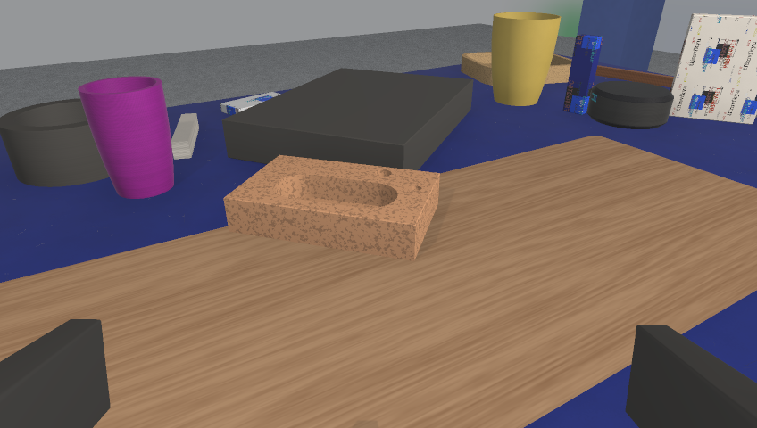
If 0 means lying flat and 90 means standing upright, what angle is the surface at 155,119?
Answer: 88°
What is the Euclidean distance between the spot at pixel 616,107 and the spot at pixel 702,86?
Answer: 0.11 meters
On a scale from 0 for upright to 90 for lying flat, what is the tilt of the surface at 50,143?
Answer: 0°
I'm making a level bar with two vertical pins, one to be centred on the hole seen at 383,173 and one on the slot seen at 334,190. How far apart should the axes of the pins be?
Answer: 0.04 meters
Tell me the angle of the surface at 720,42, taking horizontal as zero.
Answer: 90°
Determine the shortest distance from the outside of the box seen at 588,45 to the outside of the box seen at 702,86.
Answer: 0.09 meters
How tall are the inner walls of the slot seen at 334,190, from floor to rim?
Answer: 0.02 meters
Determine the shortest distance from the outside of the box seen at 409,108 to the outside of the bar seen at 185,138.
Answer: 0.04 meters
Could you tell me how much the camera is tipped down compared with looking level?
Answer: 28°
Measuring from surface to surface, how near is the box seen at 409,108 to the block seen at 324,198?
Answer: 0.02 meters
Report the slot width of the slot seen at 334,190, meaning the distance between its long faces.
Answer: 0.04 meters
